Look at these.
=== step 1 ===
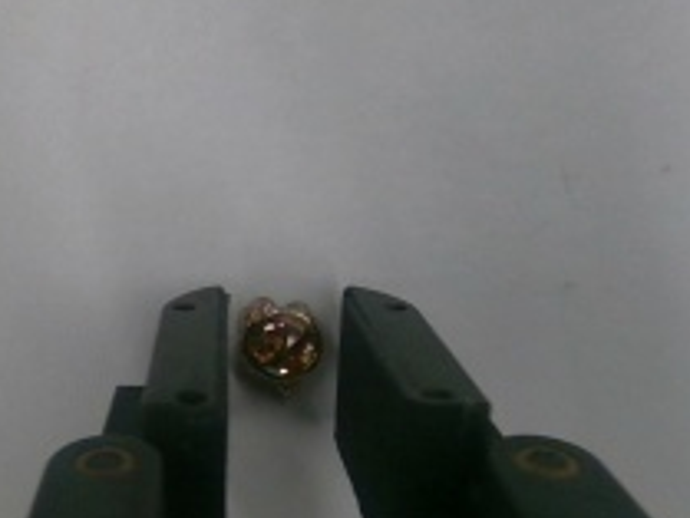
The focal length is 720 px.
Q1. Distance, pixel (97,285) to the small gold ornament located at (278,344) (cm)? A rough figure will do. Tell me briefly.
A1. I'd say 3 cm.

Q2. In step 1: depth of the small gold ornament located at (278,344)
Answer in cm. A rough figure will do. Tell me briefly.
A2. It's 11 cm away.

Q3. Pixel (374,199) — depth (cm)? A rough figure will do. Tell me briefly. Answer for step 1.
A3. About 11 cm.

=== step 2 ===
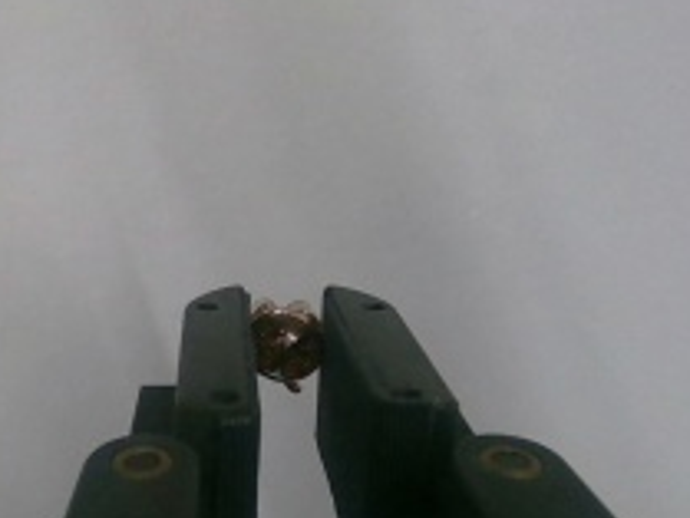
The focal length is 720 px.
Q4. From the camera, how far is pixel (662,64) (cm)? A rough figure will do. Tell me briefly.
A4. 19 cm, roughly.

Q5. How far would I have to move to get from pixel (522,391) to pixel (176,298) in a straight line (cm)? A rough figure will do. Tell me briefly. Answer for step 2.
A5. Just about 8 cm.

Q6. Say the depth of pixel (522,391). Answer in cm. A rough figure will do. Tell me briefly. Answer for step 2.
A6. Estimated at 17 cm.

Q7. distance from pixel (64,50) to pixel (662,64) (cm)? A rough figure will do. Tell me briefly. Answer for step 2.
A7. I get 14 cm.

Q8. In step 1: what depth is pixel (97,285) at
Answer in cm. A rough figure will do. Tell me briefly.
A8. I'd say 11 cm.

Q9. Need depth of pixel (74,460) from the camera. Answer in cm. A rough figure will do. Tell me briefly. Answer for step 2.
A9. Maybe 13 cm.

